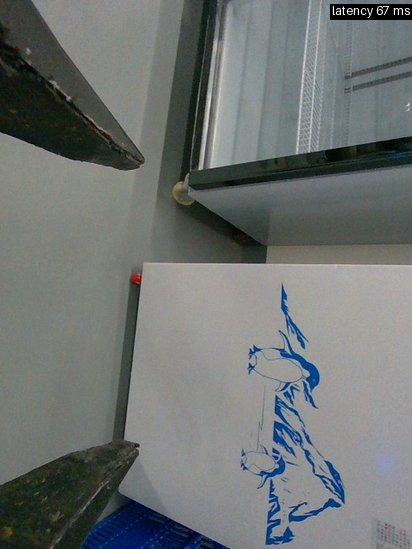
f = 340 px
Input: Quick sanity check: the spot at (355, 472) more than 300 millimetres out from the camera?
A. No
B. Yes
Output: B
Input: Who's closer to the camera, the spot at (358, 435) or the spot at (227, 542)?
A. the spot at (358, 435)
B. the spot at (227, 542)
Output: A
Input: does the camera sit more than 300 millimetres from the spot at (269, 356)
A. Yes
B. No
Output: A
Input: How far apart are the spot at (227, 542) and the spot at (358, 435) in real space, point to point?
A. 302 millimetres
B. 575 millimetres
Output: A
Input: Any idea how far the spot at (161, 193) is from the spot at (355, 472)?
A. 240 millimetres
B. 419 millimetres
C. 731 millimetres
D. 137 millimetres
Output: C
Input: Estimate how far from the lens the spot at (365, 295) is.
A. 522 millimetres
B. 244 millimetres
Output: A
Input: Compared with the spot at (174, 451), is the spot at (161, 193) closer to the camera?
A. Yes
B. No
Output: B
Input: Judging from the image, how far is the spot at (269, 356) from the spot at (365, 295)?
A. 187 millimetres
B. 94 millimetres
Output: A
